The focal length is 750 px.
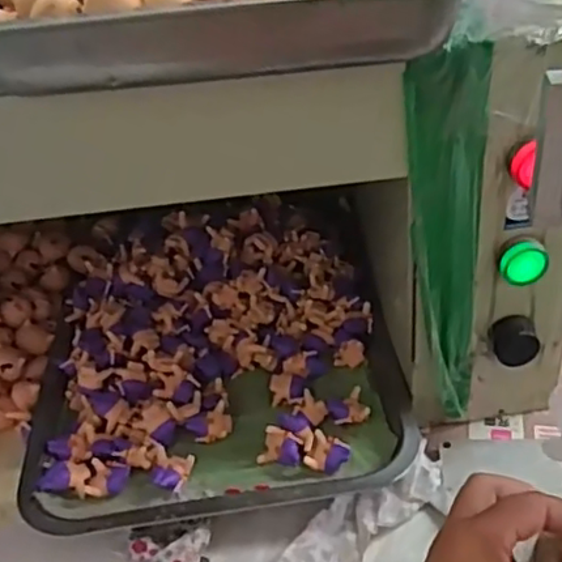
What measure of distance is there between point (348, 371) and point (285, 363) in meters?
0.049

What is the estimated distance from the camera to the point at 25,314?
605 mm

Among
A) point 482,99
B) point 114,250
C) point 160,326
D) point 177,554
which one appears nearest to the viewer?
point 482,99

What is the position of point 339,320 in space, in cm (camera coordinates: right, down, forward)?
(4.5, 3.1, 58.7)

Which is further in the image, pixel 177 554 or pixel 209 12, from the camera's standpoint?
pixel 177 554

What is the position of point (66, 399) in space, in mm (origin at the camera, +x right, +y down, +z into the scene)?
(-156, 86, 549)

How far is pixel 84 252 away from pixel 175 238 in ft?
0.302

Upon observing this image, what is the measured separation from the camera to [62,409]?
544mm

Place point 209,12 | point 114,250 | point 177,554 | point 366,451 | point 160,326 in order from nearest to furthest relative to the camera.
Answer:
point 209,12 < point 177,554 < point 366,451 < point 160,326 < point 114,250

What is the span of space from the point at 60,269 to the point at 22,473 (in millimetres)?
205

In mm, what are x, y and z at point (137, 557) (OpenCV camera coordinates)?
(-87, 169, 463)

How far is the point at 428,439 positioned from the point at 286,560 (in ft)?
0.435

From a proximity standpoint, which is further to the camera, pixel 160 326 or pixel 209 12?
pixel 160 326

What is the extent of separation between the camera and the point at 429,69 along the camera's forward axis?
37.5 centimetres

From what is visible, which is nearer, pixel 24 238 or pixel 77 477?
pixel 77 477

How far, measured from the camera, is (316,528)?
1.561ft

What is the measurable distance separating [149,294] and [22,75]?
0.975 feet

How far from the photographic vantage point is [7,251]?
67.1 centimetres

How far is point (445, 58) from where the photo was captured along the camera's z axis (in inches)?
14.65

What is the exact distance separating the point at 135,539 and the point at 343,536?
0.424 ft

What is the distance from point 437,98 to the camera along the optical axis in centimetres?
38.4

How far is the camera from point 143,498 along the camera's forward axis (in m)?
0.502

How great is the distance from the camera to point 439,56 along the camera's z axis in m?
0.371
